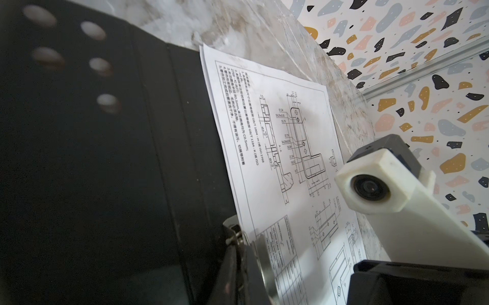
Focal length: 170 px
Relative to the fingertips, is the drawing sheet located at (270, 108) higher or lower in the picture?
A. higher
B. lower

A. higher

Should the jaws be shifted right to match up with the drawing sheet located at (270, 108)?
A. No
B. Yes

B. Yes

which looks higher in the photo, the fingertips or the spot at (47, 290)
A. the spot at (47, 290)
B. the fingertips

B. the fingertips

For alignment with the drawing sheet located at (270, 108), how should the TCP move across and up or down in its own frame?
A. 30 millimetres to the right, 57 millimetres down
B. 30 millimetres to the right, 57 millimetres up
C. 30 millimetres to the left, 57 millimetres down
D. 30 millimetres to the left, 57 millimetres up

B. 30 millimetres to the right, 57 millimetres up

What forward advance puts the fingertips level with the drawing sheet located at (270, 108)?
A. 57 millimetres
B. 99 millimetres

B. 99 millimetres

